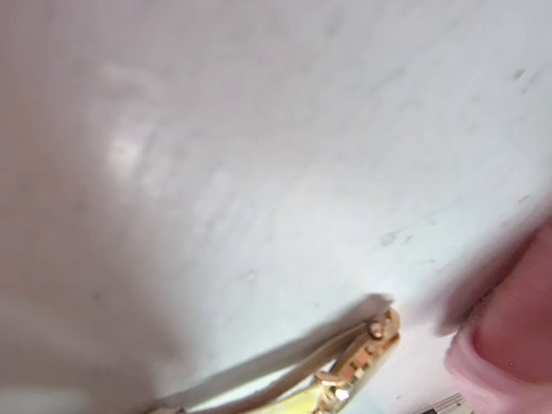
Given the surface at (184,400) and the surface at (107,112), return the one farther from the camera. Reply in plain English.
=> Of the surface at (184,400) and the surface at (107,112), the camera is farther from the surface at (184,400).
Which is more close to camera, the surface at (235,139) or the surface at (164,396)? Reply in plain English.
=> Comparing the surface at (235,139) with the surface at (164,396), the nearer to the camera is the surface at (235,139).
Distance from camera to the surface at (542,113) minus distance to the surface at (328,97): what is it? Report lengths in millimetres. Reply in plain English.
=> The additional distance from the camera to the surface at (542,113), beyond the surface at (328,97), is 33 millimetres.
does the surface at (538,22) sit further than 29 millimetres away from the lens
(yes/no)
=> yes
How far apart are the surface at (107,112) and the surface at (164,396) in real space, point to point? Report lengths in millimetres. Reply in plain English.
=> Measured point to point, the surface at (107,112) and the surface at (164,396) are 72 millimetres apart.
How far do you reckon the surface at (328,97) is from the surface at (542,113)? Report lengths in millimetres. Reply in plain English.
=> distance from the surface at (328,97) to the surface at (542,113) is roughly 51 millimetres
